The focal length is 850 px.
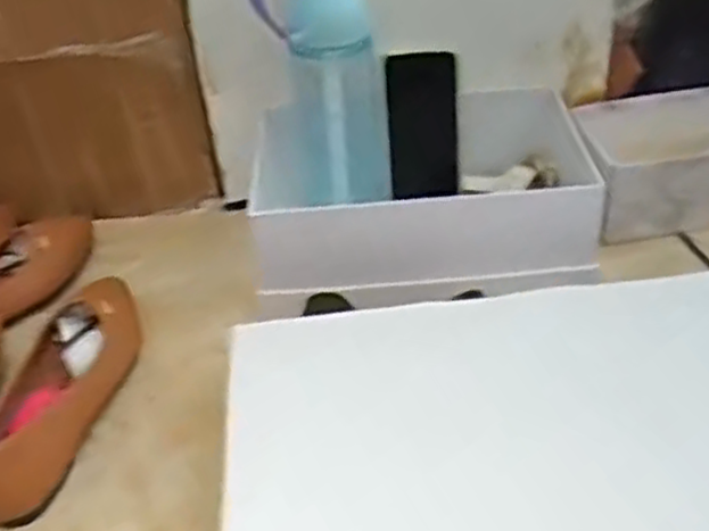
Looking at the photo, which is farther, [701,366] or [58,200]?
[58,200]

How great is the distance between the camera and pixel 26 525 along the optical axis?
0.605m

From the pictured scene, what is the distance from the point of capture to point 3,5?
2.674 feet

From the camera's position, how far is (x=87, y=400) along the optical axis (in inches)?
26.55

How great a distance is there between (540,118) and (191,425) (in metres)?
0.439

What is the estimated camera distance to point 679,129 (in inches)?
35.17

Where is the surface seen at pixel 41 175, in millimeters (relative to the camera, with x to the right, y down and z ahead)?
(-334, -96, 929)

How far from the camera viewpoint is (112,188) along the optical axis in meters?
0.960

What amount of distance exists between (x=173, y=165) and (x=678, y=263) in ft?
1.725

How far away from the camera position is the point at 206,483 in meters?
0.626

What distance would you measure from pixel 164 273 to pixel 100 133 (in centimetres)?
18.5

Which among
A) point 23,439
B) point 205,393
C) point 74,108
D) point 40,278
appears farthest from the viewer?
point 74,108

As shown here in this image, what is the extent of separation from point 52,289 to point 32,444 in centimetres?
22.3

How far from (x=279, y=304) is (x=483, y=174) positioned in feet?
0.918

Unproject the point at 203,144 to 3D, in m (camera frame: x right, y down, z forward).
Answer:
(-0.158, -0.126, 0.904)

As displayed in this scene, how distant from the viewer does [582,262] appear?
737 millimetres

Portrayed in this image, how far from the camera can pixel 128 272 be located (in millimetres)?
835

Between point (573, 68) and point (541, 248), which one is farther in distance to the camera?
point (573, 68)

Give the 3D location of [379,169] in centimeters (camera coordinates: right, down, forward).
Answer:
(2.5, -9.6, 85.7)

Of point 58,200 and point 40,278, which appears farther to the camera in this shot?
point 58,200

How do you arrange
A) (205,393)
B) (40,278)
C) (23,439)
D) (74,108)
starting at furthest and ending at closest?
1. (74,108)
2. (40,278)
3. (205,393)
4. (23,439)

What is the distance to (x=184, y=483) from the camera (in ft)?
2.062

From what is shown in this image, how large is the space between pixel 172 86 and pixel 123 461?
1.302 feet
